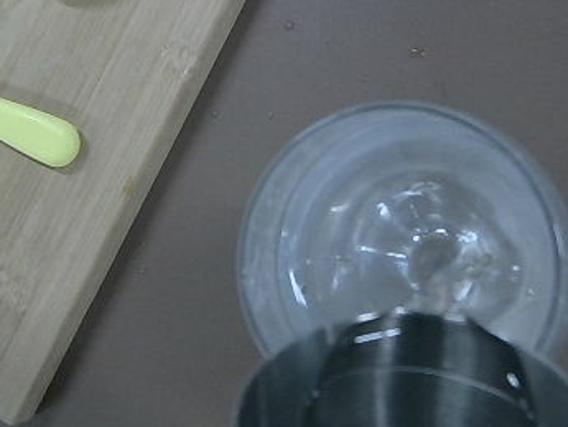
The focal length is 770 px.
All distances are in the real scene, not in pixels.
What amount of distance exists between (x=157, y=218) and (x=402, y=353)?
0.716 ft

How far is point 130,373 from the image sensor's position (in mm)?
371

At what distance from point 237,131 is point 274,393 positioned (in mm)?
213

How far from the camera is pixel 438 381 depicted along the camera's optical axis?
0.173m

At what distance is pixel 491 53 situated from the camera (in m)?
0.333

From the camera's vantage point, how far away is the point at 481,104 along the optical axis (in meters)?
0.333

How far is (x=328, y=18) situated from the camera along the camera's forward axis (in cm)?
35.4

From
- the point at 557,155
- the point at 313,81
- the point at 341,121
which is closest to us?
the point at 341,121

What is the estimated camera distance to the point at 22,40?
378 mm

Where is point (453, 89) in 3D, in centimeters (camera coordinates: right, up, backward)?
(7.6, 5.5, -33.7)

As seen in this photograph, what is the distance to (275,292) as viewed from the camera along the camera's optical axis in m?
0.193

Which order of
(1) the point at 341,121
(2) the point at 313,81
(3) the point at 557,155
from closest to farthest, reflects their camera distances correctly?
(1) the point at 341,121 → (3) the point at 557,155 → (2) the point at 313,81

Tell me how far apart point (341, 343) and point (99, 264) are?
21.7cm

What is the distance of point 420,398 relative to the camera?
17.4 cm

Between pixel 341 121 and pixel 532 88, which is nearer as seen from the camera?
pixel 341 121

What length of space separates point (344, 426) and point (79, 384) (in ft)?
0.764

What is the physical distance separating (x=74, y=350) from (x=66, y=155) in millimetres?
94

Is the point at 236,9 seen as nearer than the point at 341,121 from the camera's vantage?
No

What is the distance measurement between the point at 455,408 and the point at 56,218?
0.246 m

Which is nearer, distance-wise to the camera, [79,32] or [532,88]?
[532,88]

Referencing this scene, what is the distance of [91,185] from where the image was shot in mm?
364

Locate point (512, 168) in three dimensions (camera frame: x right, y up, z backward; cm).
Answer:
(5.7, 1.1, -18.7)

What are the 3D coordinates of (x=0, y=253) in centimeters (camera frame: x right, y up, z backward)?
(-13.4, -1.8, -37.5)
